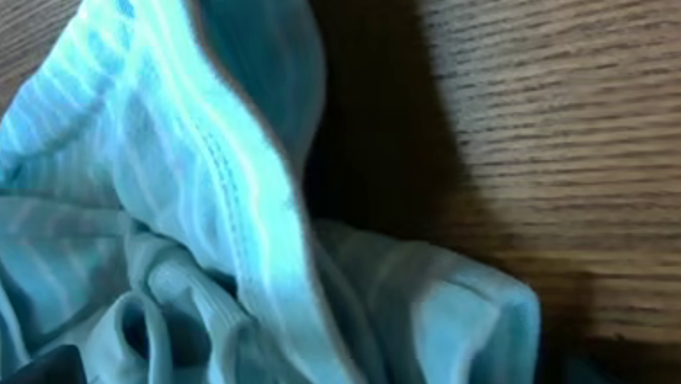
Guess how far the spot at x=441, y=121 is from the lens. Tell me briefly. -> 101 millimetres from the camera.
Could you estimate how far the spot at x=171, y=267 is from the camera? Tell me briefly. -> 114 millimetres.
What's the camera depth reading for the spot at x=649, y=205? Tell me briefly. -> Roughly 86 millimetres.
Tell me if the spot at x=274, y=173 is beyond 40 millimetres from the camera. Write 1 for yes and 0 for no. -> 1
What distance is the spot at x=269, y=368 from the camera at? Tell me briefly. -> Around 98 millimetres.
How far away does the spot at x=596, y=212 sit from the point where this was shot? Tell me briefly. -> Roughly 90 millimetres from the viewpoint.
what depth is the spot at x=118, y=20 at
Tell me briefly. -> Somewhere near 113 millimetres.
